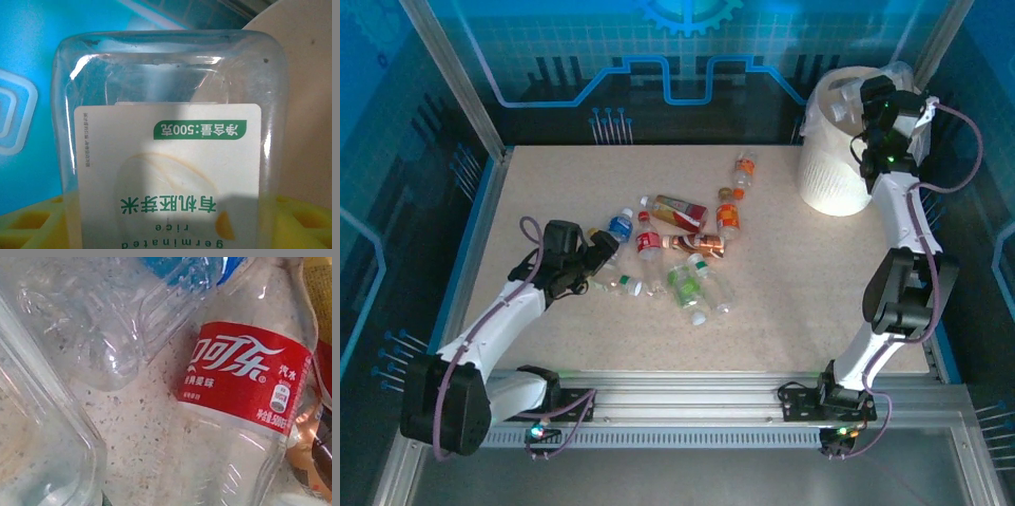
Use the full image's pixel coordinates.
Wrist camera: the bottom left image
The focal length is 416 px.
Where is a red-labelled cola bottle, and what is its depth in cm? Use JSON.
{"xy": [248, 377], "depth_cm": 20.0}
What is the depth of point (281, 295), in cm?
21.9
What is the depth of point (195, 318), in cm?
24.7
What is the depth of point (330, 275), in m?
0.257
